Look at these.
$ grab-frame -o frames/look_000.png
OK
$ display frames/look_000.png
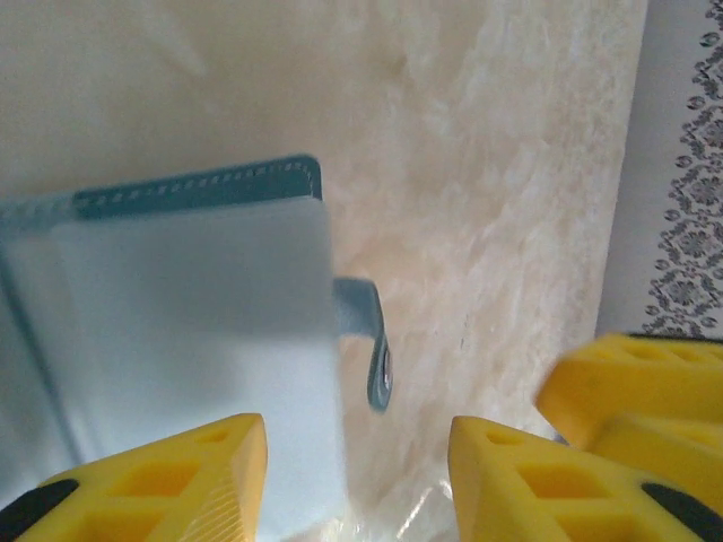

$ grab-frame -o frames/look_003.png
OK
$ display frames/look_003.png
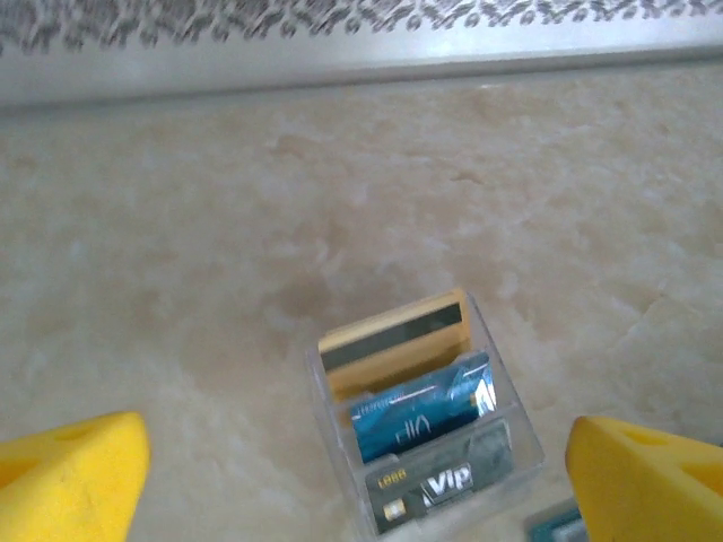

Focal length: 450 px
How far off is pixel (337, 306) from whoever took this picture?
Approximately 32 cm.
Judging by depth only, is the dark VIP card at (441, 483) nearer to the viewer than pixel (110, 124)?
Yes.
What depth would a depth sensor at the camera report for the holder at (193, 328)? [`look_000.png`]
Close to 11 cm.
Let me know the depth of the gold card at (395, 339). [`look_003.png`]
25 cm from the camera.
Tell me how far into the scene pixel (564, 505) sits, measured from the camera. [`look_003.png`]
It's about 27 cm away.
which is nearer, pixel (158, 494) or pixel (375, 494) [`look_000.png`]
I'd say pixel (158, 494).
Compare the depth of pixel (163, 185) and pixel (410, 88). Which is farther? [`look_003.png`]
Pixel (410, 88).
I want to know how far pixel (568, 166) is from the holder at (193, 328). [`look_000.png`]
The distance is about 31 cm.
